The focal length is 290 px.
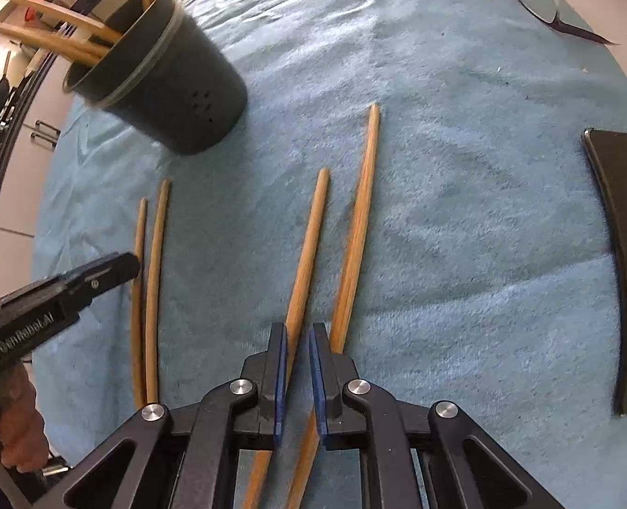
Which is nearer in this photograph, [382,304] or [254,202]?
[382,304]

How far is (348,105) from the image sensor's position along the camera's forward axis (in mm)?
145

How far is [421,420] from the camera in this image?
0.068 m

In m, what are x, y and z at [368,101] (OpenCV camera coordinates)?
(0.032, -0.086, 0.142)

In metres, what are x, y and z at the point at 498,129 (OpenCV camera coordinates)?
(0.100, -0.066, 0.118)

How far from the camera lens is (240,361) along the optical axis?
13.9 cm

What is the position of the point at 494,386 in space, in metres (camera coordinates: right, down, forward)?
(0.084, 0.059, 0.100)

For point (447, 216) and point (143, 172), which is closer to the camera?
point (447, 216)

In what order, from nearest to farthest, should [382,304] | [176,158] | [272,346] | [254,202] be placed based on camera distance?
[272,346]
[382,304]
[254,202]
[176,158]

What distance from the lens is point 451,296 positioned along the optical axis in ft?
0.378

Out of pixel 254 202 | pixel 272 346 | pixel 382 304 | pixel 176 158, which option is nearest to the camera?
pixel 272 346

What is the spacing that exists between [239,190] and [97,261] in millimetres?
107

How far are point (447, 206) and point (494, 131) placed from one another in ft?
0.179

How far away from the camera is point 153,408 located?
0.062 m

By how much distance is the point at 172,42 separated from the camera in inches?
3.79

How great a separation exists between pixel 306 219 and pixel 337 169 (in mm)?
30

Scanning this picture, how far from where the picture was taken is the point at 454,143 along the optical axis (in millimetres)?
125

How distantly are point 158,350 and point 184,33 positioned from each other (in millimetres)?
186

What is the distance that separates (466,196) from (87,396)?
0.327 m

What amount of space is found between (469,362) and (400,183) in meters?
0.090

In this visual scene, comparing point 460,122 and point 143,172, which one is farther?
point 143,172

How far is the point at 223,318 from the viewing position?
0.146 metres

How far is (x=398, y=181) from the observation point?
13.1 centimetres
